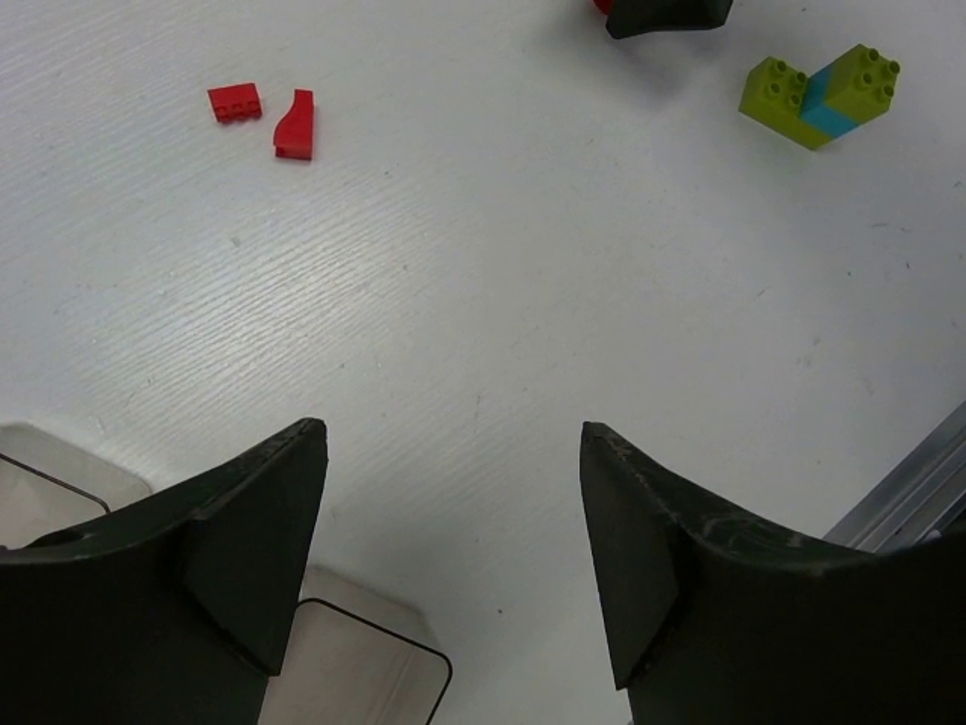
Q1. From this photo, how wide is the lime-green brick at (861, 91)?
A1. ~3.8 cm.

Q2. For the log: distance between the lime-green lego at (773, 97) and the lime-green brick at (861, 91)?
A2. ~4.8 cm.

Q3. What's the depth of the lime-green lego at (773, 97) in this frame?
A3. ~37.6 cm.

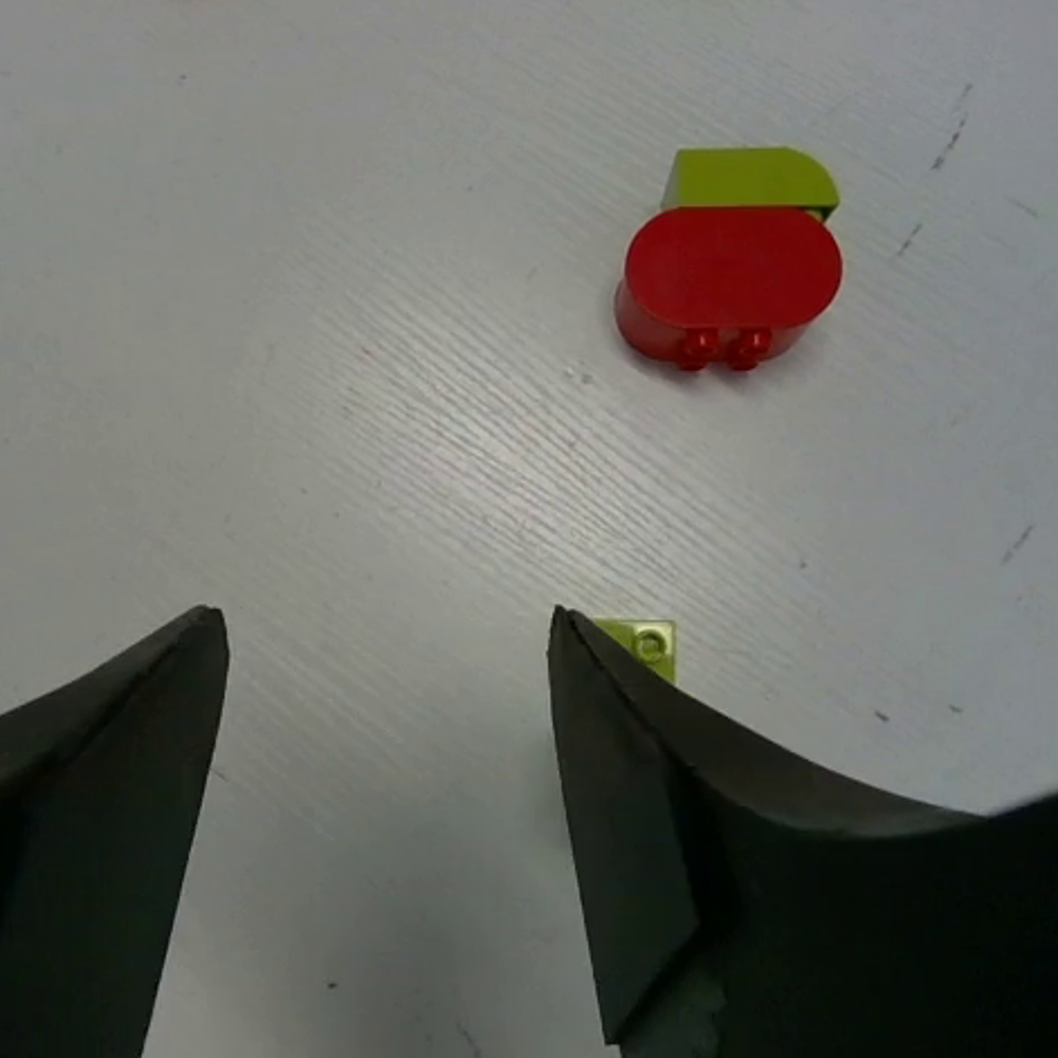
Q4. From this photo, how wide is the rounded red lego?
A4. ~6.3 cm.

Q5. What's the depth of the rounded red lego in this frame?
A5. ~26.1 cm.

